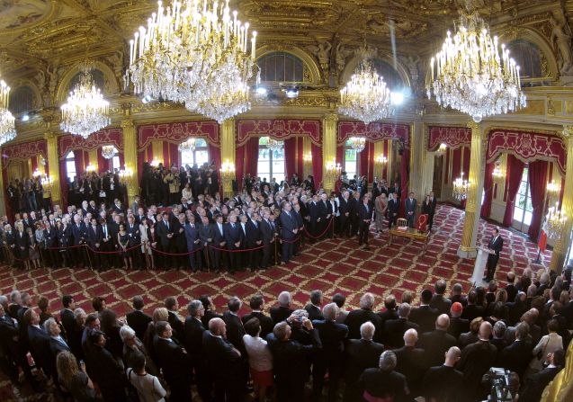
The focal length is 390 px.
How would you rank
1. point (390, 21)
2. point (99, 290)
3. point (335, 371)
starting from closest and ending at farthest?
point (335, 371), point (99, 290), point (390, 21)

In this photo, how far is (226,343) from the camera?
4262 millimetres

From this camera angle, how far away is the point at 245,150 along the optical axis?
17.7 m

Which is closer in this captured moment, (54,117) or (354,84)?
(354,84)

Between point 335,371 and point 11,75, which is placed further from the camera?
point 11,75

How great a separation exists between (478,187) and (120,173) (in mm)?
11885

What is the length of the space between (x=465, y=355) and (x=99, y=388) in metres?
4.22

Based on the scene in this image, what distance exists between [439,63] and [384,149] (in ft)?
43.2

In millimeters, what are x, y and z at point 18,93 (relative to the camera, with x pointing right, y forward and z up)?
(-9998, 14664, 3992)

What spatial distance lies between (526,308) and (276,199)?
305 inches

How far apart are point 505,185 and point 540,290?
931 cm

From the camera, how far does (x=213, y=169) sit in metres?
15.2

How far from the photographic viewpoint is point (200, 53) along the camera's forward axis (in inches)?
190

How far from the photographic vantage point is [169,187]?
599 inches

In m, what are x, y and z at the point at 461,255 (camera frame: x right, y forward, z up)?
(4.82, 10.86, -1.52)

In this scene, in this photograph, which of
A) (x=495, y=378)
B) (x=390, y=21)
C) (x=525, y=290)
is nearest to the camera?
(x=495, y=378)

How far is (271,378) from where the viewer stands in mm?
4504

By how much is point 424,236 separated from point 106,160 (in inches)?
628

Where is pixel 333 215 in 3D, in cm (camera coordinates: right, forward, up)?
(143, 1204, -44)

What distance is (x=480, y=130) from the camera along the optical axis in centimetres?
1051

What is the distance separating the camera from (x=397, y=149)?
765 inches

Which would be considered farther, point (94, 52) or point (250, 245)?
point (94, 52)

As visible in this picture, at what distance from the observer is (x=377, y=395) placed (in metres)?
3.77
